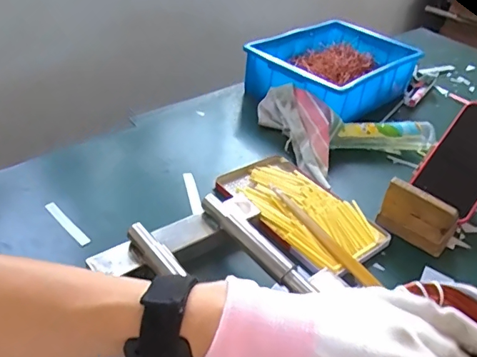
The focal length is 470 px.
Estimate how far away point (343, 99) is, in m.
0.818
